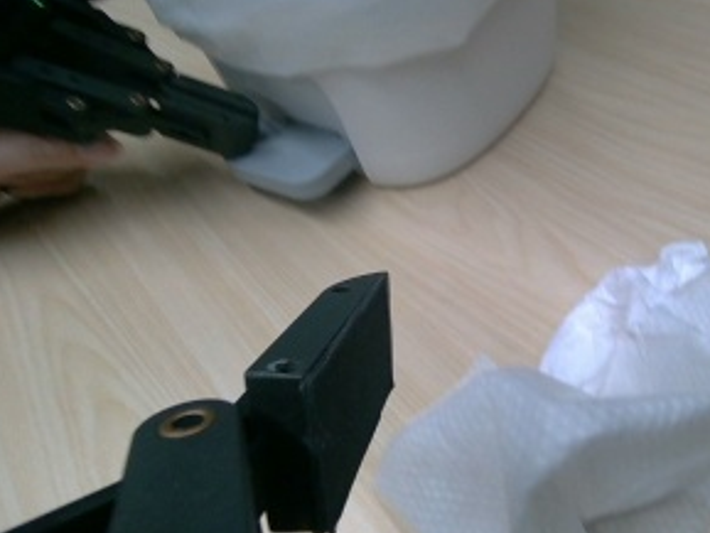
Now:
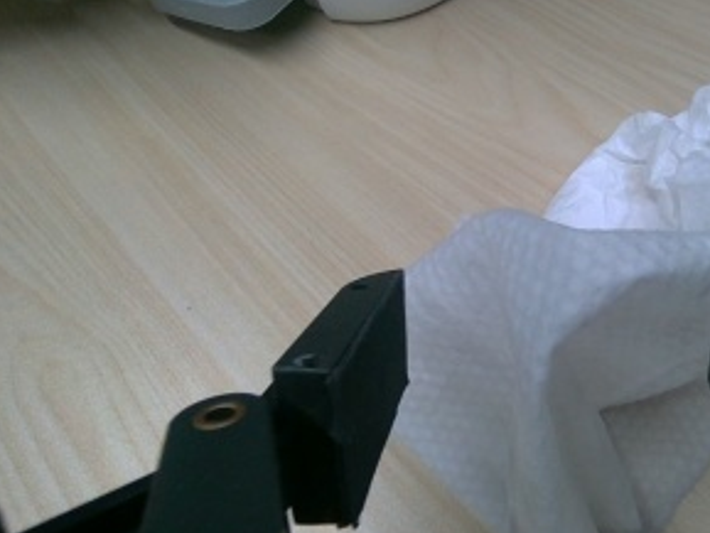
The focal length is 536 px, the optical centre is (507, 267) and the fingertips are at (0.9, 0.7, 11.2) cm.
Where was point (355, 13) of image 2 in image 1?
[393, 179]
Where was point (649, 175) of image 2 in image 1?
[627, 319]
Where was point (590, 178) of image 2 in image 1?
[582, 320]
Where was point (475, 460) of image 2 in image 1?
out of view
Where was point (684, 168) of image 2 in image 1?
[649, 319]
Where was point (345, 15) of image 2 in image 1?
[385, 182]
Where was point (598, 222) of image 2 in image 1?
[589, 360]
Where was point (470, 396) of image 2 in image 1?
[482, 512]
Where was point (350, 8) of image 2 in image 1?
[389, 176]
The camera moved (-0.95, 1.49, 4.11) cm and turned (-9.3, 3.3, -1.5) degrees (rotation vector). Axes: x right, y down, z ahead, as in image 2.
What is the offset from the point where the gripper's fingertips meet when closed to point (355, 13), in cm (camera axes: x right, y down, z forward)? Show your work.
In image 1: (393, 179)
Lens distortion: small
Corrected for the turn = (393, 179) rotated by (9.3, -3.3, 1.5) degrees = (358, 81)
Disparity in y = 81 − 13 = 68 px
Pixels from centre = 81 − 267 = -186 px
Depth = (focal length × move down − pixels from centre × move ahead) ÷ disparity = (536 × 1.49 − (-186) × 4.11) ÷ 68 = (798.64 − (-764.46)) ÷ 68 = 1563.1 ÷ 68 = 23.0 cm
Right of the camera = (x − centre x) × depth ÷ focal length = (355 − 507) × 23.0 ÷ 536 = -6.5 cm
Down from the camera = (y − centre y) × depth ÷ focal length = (13 − 267) × 23.0 ÷ 536 = -10.9 cm
Offset = (right, down, depth) − fingertips = (-6.5, -10.9, 23.0) − (0.9, 0.7, 11.2) = (-7.4, -11.6, 11.8) cm
Is that point where the fingertips would close? no
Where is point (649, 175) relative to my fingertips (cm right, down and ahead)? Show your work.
In image 1: (627, 319)
Lens distortion: small
Corrected for the turn = (627, 319) rotated by (9.3, -3.3, 1.5) degrees = (594, 234)
Disparity in y = 234 − 175 = 59 px
Pixels from centre = 234 − 267 = -33 px
Depth = (focal length × move down − pixels from centre × move ahead) ÷ disparity = (536 × 1.49 − (-33) × 4.11) ÷ 59 = (798.64 − (-135.63)) ÷ 59 = 934.27 ÷ 59 = 15.8 cm
Right of the camera = (x − centre x) × depth ÷ focal length = (649 − 507) × 15.8 ÷ 536 = 4.2 cm
Down from the camera = (y − centre y) × depth ÷ focal length = (175 − 267) × 15.8 ÷ 536 = -2.7 cm
Offset = (right, down, depth) − fingertips = (4.2, -2.7, 15.8) − (0.9, 0.7, 11.2) = (3.3, -3.4, 4.6) cm
Is that point where the fingertips would close? no
